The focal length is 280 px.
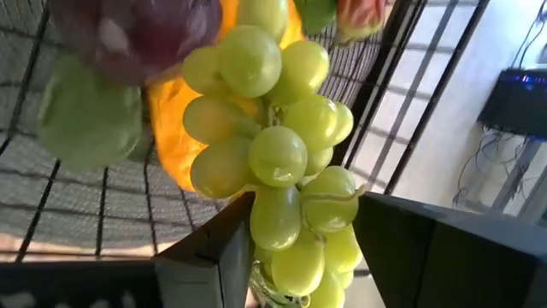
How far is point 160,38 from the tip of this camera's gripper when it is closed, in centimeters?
8.7

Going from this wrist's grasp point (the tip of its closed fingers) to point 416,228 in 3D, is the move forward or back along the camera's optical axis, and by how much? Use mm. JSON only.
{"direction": "back", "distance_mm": 43}

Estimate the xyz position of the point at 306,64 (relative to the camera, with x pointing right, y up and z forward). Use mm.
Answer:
(10, 32, 98)

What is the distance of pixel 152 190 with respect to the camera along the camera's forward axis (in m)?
0.222

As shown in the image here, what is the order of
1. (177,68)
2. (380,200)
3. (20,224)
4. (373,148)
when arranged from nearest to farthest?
1. (380,200)
2. (177,68)
3. (20,224)
4. (373,148)

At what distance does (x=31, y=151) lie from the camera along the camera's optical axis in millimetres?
176

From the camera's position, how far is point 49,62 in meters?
0.164

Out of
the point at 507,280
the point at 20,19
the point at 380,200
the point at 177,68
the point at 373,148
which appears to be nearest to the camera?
the point at 507,280

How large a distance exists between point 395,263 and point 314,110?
0.055 m

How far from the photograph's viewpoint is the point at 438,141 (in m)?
2.180

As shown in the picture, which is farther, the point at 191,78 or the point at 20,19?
the point at 20,19

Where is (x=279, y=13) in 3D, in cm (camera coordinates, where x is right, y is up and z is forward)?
(0.0, 5.2, 10.2)

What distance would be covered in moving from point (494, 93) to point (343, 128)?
293.9 centimetres

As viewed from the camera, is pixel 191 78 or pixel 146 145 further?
pixel 146 145

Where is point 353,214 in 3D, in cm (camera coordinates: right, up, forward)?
(2.6, -2.1, 9.6)

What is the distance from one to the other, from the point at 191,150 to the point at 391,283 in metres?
0.132

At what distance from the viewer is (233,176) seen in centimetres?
9.5

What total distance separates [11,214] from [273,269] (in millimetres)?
195

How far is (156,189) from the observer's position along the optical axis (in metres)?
0.224

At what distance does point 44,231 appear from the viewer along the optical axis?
0.196 metres

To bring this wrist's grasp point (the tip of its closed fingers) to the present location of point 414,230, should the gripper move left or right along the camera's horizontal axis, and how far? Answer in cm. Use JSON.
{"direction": "right", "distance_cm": 2.2}

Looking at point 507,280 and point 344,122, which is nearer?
point 507,280

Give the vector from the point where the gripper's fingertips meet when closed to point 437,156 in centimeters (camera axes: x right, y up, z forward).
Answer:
(127.8, 0.8, 213.6)

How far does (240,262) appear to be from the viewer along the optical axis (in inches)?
2.97

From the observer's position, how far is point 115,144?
155mm

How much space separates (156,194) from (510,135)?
3232 mm

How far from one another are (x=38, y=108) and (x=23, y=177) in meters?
0.048
